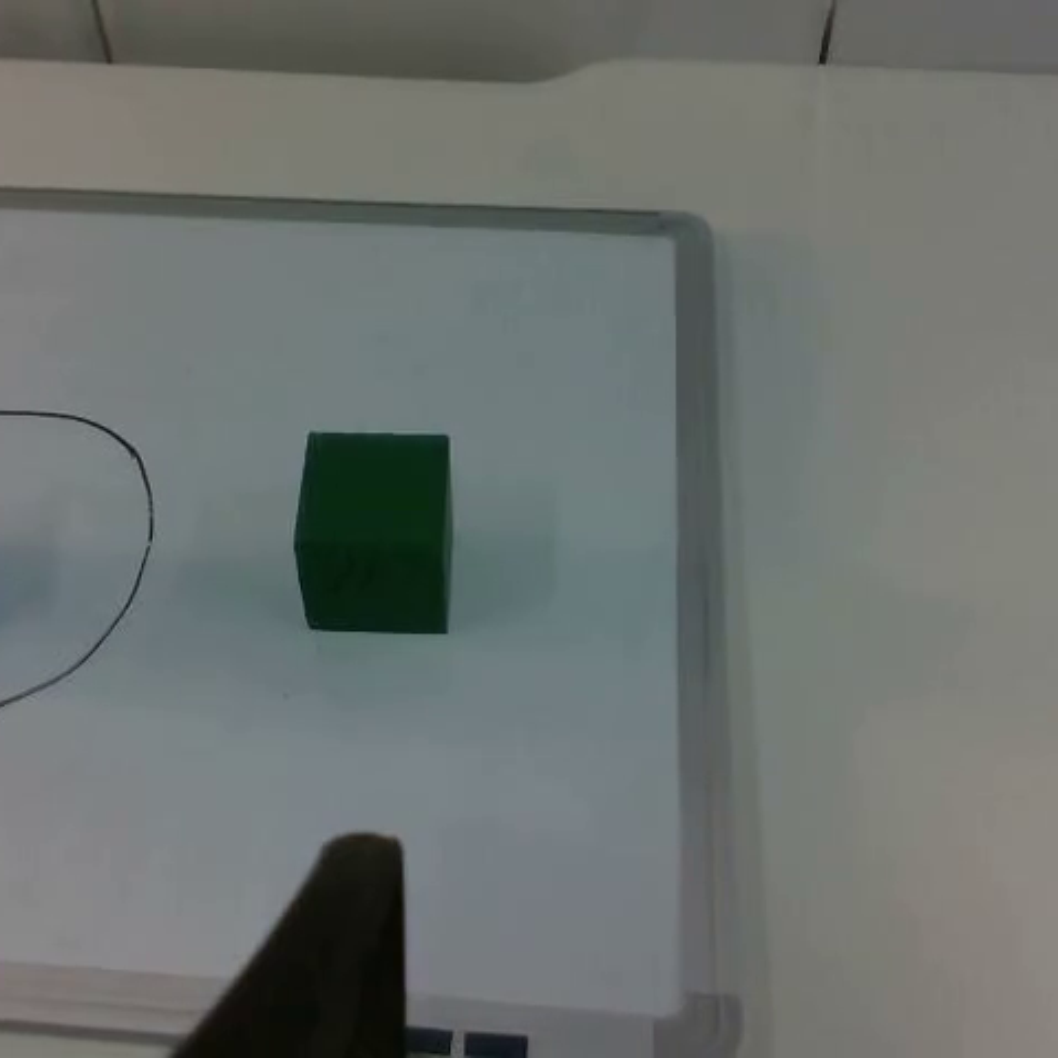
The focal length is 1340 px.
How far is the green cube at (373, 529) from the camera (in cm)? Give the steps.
True size ≈ 6.8 cm
Edge pixels: (370, 629), (376, 433)
Size in pixels = √((376 − 370)² + (629 − 433)²) = 196 px
Distance from the camera = focal length × true size ÷ size in pixels = 1340 × 6.8 ÷ 196 = 46.5 cm
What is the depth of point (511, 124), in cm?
67.0
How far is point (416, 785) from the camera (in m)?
0.430
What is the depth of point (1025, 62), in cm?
70.9
